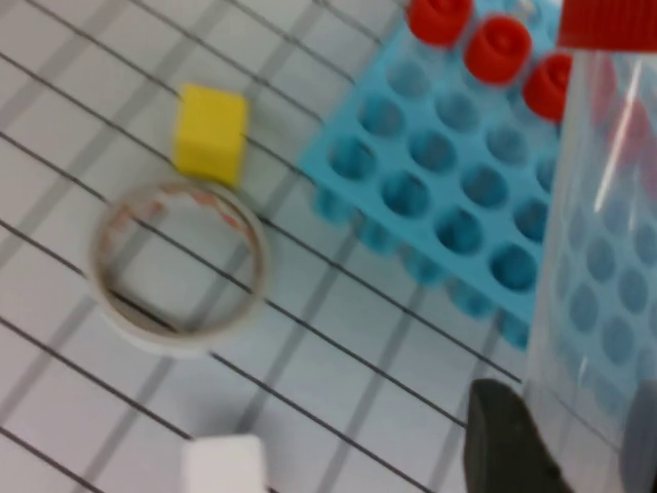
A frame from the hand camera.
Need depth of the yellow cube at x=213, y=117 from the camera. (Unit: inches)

about 13.8 inches

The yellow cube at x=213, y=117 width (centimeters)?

about 3.7 centimeters

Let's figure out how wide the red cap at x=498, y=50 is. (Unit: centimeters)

about 3.5 centimeters

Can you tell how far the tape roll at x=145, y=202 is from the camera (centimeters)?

about 35.3 centimeters

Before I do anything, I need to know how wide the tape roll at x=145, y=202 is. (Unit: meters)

about 0.097 meters

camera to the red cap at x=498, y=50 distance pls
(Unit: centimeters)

about 38.4 centimeters

